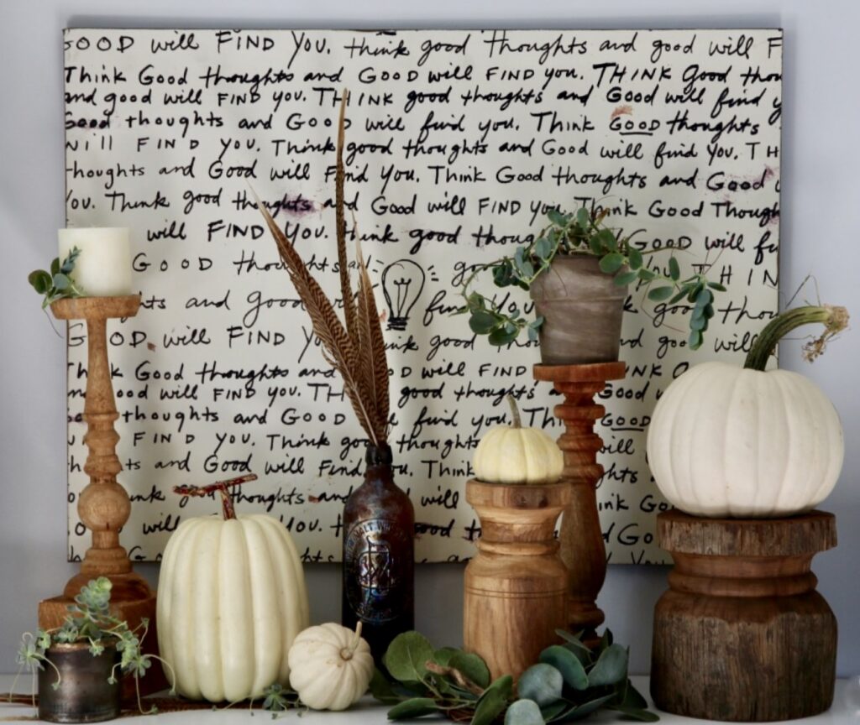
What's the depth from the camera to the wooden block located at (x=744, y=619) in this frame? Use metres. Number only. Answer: 1.69
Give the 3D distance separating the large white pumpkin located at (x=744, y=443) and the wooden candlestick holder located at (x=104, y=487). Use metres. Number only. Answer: 0.66
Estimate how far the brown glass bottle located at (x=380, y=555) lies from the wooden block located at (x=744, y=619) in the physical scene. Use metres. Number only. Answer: 0.37
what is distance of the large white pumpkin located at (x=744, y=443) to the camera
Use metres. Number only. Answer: 1.69
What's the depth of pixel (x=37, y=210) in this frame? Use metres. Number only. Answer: 1.95
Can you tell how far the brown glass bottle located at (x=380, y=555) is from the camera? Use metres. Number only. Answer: 1.81
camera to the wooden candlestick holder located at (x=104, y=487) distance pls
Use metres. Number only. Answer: 1.84
